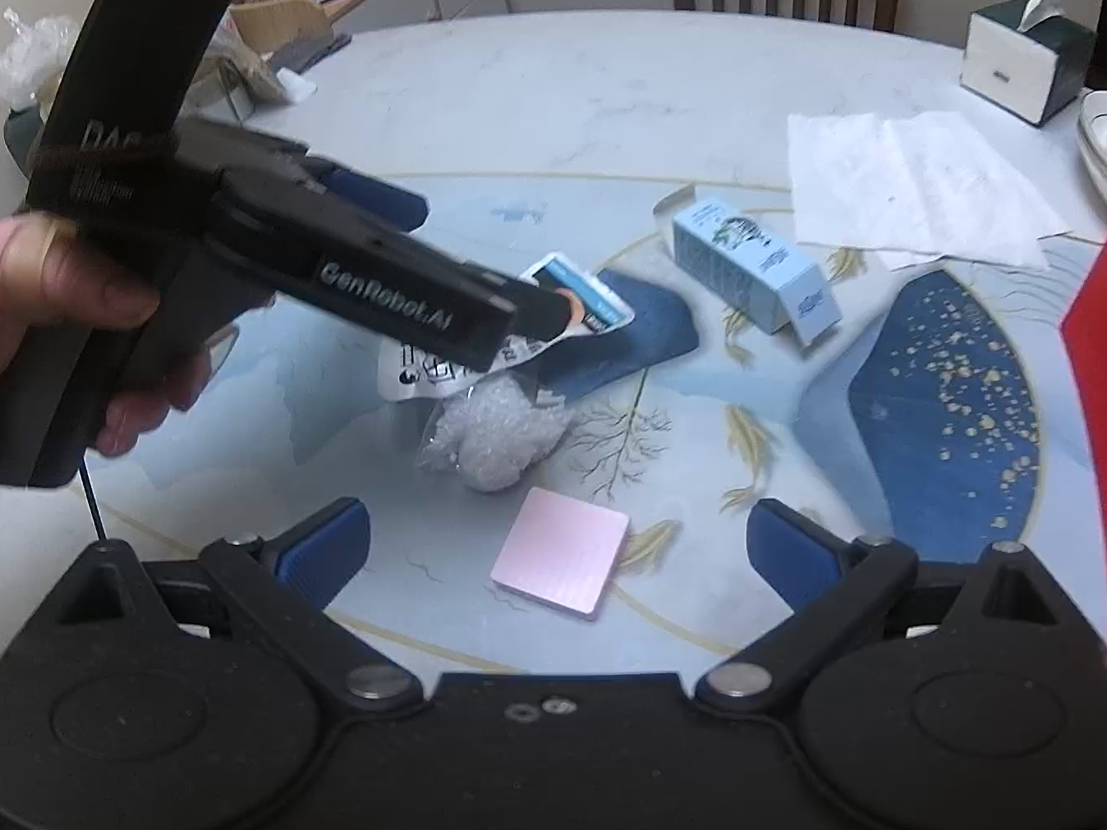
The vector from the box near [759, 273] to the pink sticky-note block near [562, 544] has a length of 146 mm.
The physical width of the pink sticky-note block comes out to 42 mm.
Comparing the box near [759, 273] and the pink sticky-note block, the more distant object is the box.
